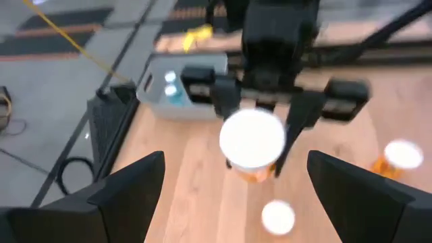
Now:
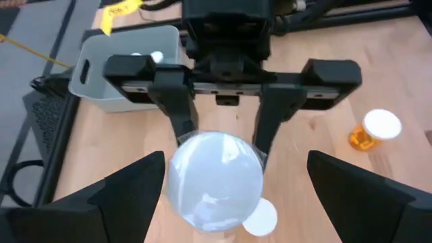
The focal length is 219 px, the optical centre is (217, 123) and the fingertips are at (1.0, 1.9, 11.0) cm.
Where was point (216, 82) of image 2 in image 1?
[258, 88]
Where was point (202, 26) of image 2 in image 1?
[254, 47]
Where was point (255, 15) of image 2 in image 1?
[289, 40]
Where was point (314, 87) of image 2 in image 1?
[333, 99]
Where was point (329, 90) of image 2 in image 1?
[344, 103]
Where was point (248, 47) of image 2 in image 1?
[282, 66]
